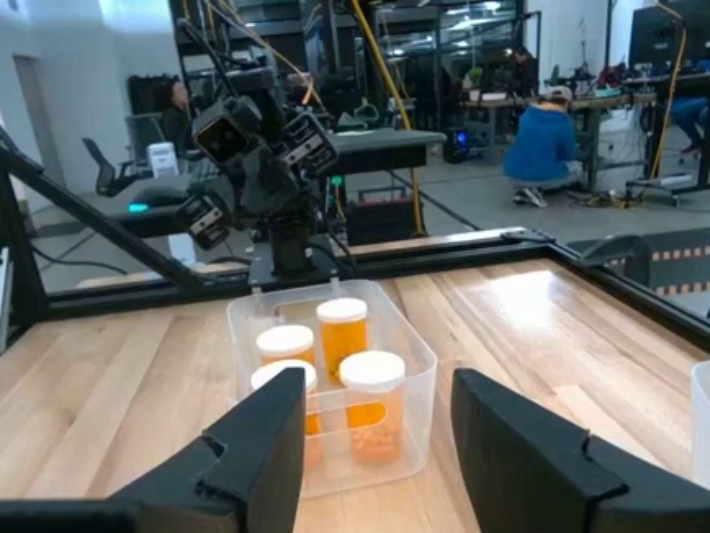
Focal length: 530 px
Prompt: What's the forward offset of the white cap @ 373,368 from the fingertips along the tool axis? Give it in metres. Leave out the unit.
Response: 0.218

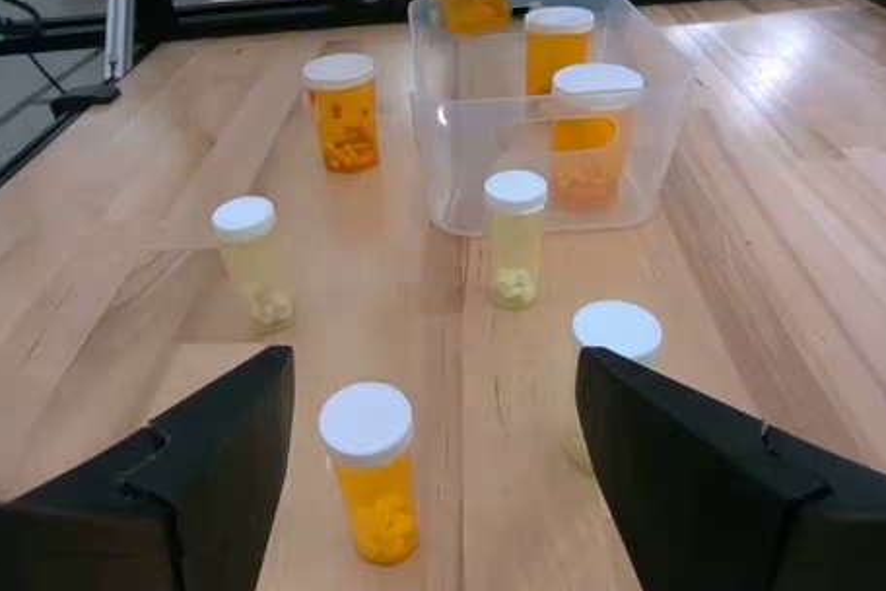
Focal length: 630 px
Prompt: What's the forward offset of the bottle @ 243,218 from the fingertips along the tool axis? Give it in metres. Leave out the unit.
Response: 0.157

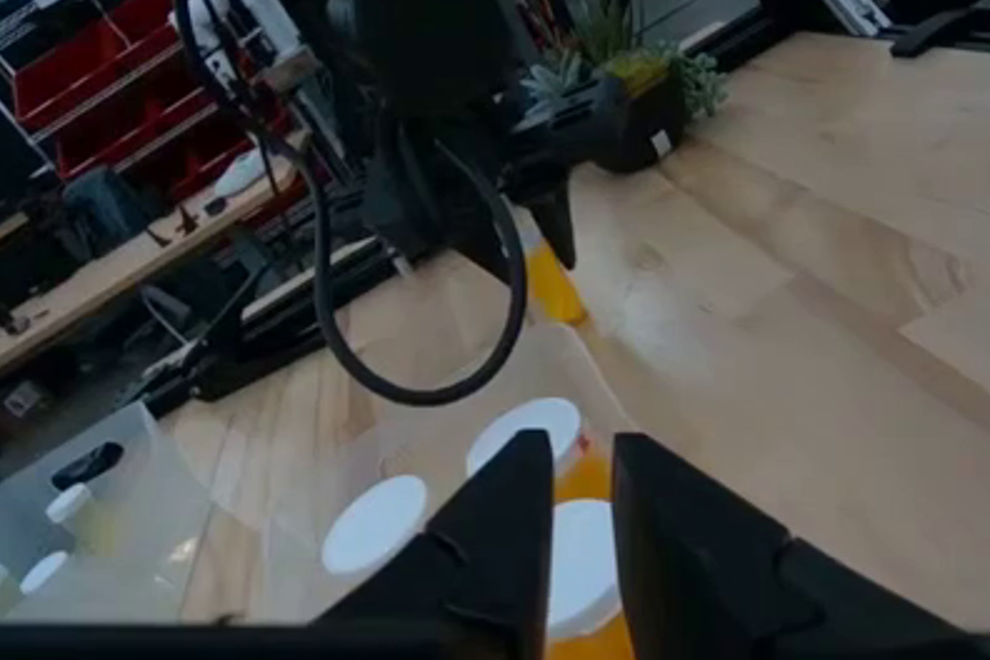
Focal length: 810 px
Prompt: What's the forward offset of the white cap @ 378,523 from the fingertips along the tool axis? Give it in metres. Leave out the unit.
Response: 0.154

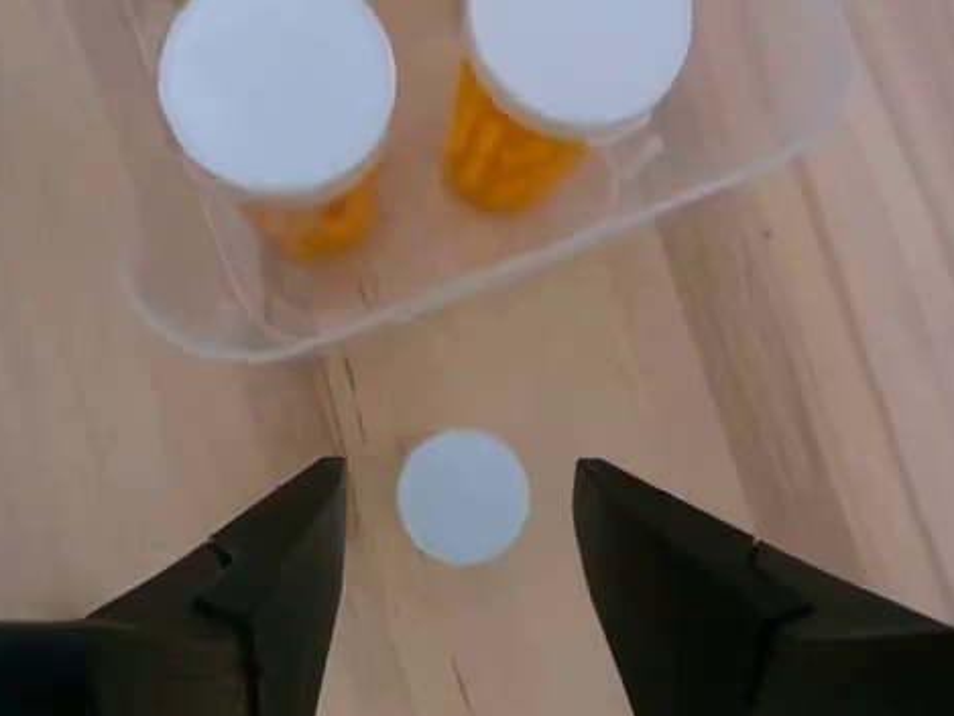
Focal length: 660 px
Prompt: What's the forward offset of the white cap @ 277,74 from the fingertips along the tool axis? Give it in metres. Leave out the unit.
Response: 0.051

